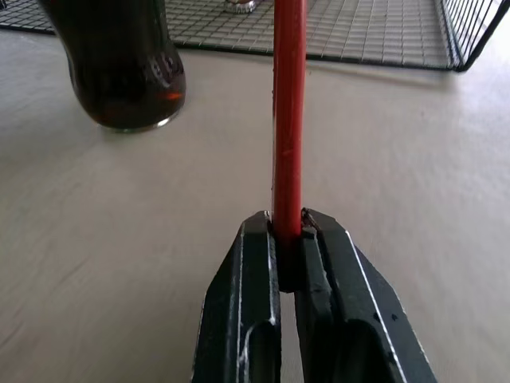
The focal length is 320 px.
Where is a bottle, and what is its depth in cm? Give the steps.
Pixel: (126, 69)
Edge pixels: (70, 71), (171, 42)
Span in pixels = sqrt((171 - 70)**2 + (71 - 42)**2) = 105 px
Actual span ~ 5.7 cm
Distance from the camera = focal length * actual span / span in pixels = 320 * 5.7 / 105 = 17.4 cm
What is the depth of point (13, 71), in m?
0.23
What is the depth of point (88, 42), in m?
0.15
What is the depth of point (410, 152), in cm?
15.2
